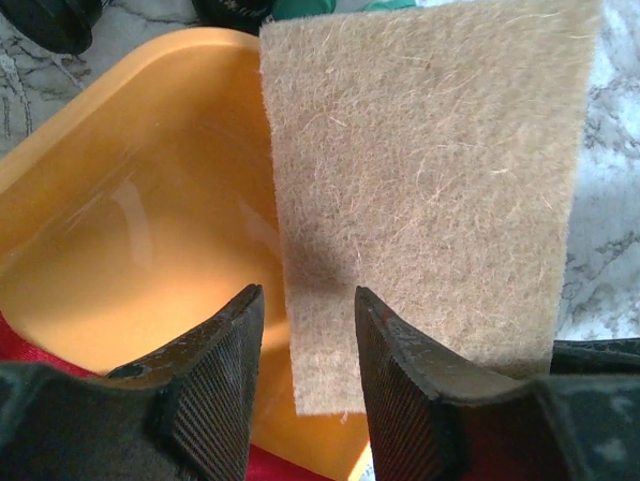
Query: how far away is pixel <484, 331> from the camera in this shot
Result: Pixel <484, 331> appears at a camera distance of 15.7 cm.
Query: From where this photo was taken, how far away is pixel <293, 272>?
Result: The camera is separated from pixel <293, 272> by 15.1 cm.
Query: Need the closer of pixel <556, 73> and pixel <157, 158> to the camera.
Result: Measured from the camera, the closer of pixel <556, 73> and pixel <157, 158> is pixel <556, 73>.
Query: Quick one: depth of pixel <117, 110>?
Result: In camera coordinates, pixel <117, 110> has a depth of 13.4 cm.
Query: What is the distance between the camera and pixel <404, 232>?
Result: Looking through the camera, pixel <404, 232> is about 14.8 cm away.
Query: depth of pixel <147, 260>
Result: Pixel <147, 260> sits 18.6 cm from the camera.
